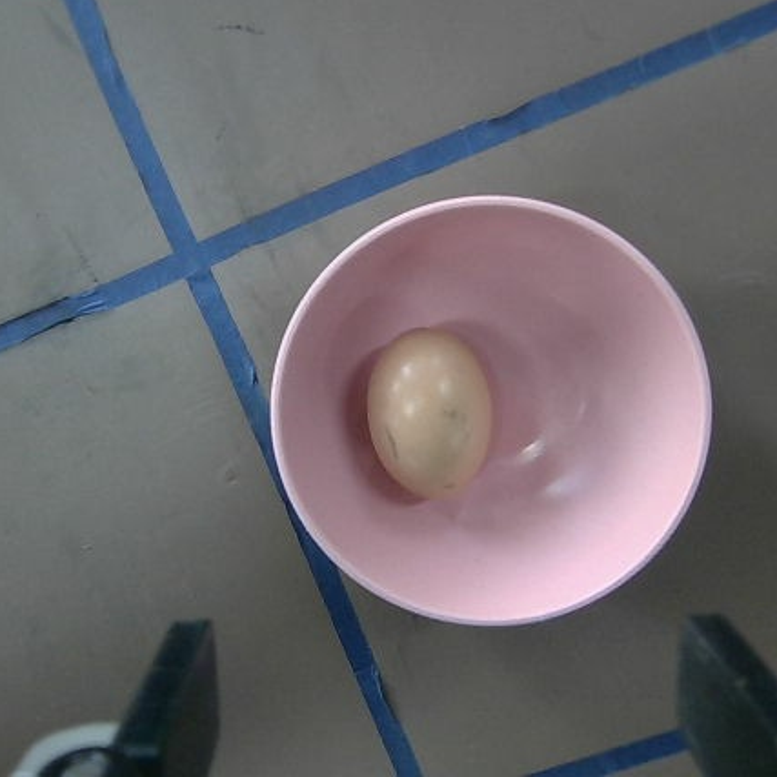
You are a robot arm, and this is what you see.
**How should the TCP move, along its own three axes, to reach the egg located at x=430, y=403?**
0.5 cm to the right, 2.5 cm up, 12.1 cm forward

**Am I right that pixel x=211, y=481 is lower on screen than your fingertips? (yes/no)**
no

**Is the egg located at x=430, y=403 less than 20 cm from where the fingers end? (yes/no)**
yes

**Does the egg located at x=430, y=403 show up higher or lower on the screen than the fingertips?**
higher

